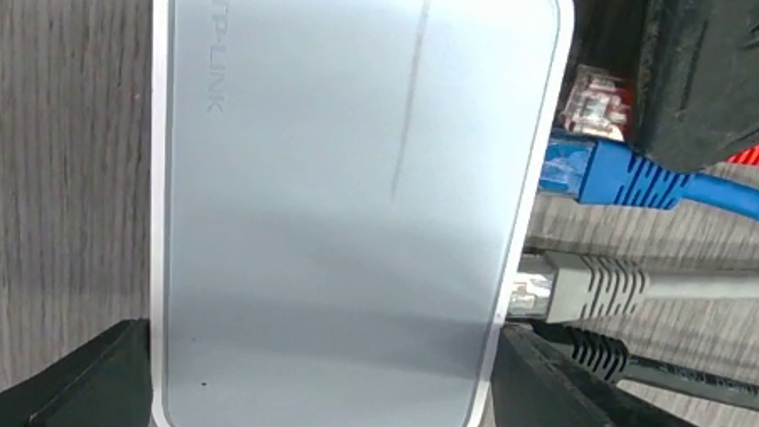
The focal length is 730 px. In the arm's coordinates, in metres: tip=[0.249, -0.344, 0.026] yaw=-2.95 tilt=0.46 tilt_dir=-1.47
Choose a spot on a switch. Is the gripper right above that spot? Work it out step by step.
Switch: pixel (340, 194)
Going straight down, the gripper lands at: (314, 334)
Offset right in the image: about 0.005 m
Offset up in the image: about 0.033 m
Image right, in the arm's axes = (cos(yaw), sin(yaw)) = (cos(-2.95), sin(-2.95)) = (-0.982, -0.190)
Image up, in the arm's axes = (-sin(yaw), cos(yaw)) = (0.190, -0.982)
Move = offset right * image right + offset up * image up = 0.005 * (-0.982, -0.190) + 0.033 * (0.190, -0.982) = (0.001, -0.033) m
Goal = tip + move = (0.249, -0.344) + (0.001, -0.033) = (0.250, -0.377) m
Length of the move = sqrt(0.001^2 + (-0.033)^2) = 0.033 m
Lined up (within 0.02 m)? 0.033 >= 0.02, so no
